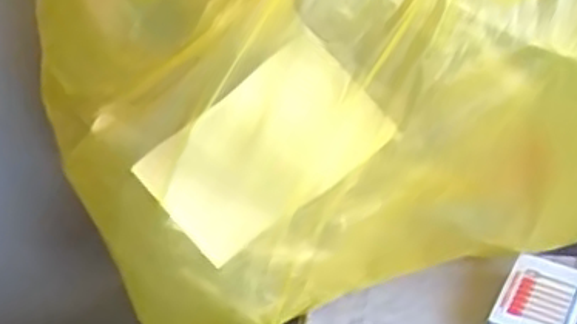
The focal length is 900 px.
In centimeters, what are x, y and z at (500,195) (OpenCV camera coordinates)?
(9.5, 1.5, 39.5)

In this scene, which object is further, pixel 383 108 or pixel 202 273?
pixel 202 273

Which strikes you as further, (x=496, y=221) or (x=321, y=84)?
(x=496, y=221)

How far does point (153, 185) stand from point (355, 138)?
0.286ft

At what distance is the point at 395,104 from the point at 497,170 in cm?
6.1

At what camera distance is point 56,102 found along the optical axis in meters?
0.407

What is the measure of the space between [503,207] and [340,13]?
12.4 cm

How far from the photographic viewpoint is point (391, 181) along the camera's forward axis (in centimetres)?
37.3

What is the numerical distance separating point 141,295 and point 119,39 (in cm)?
12.5

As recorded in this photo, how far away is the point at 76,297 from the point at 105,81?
0.330 metres

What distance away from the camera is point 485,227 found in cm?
40.9

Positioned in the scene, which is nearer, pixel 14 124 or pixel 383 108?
pixel 383 108

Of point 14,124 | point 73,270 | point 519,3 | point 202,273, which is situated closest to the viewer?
point 519,3

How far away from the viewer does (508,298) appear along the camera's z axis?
410 millimetres

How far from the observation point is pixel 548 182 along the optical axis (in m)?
0.397

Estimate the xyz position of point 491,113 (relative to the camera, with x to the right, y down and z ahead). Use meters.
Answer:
(0.083, -0.020, 0.362)

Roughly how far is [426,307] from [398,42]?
0.140m

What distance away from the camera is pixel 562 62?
0.347m

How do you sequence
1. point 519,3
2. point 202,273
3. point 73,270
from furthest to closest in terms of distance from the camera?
point 73,270
point 202,273
point 519,3

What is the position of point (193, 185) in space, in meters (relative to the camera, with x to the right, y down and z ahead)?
(-0.039, 0.010, 0.374)

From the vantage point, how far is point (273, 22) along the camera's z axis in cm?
34.2

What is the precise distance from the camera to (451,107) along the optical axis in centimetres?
35.7

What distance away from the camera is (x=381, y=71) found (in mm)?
357
